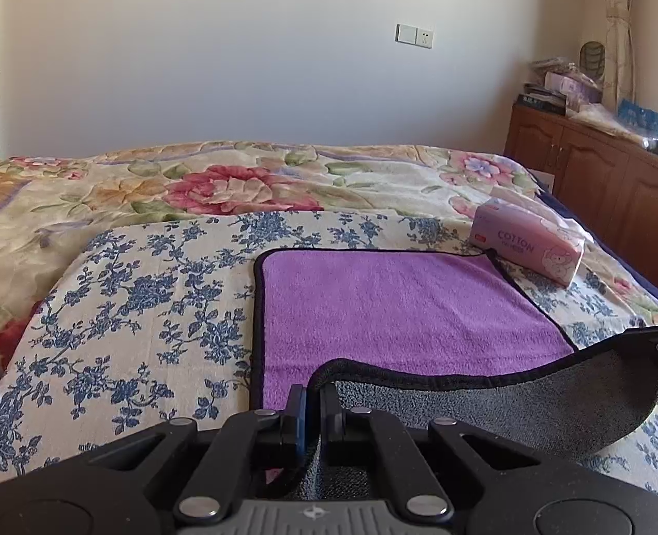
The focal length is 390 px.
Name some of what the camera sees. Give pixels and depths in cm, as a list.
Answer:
- purple towel [395,308]: 33.4 cm
- blue-flowered cloth [147,308]: 30.1 cm
- grey underside [545,411]: 18.8 cm
- pink tissue pack [529,248]: 44.2 cm

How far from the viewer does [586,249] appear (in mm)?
613

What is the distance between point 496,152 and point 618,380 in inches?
72.52

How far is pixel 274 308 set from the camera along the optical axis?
313 millimetres

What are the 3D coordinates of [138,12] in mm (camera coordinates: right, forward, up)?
(-740, 1153, 1046)

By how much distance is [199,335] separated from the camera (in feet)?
0.914

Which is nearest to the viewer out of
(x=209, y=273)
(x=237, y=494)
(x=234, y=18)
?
(x=237, y=494)

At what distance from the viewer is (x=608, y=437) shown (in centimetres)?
17.0

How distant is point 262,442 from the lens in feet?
0.290

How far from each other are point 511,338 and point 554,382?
105mm

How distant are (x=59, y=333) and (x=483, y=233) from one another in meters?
0.489

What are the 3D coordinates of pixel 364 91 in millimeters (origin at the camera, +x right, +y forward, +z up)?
(157, 1529, 758)

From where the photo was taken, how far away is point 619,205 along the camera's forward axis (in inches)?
43.00

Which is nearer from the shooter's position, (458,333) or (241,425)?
(241,425)

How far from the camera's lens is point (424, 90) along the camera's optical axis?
1568 millimetres

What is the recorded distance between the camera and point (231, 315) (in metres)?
0.306

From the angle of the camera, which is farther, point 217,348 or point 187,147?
point 187,147

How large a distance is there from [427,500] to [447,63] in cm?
183.1
